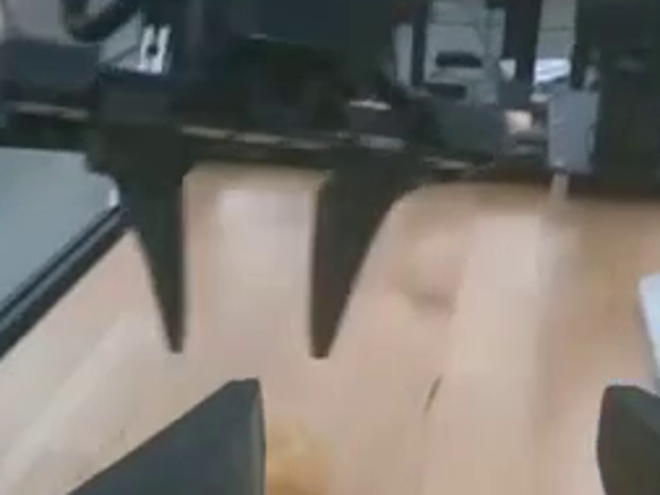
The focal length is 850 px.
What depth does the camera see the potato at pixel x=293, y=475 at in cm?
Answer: 32.5
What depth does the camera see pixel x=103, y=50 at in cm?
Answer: 29.1
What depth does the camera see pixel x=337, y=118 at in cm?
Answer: 31.2
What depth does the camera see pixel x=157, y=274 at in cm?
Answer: 30.5
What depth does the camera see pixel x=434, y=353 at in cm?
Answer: 45.2
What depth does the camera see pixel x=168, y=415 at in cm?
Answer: 40.5
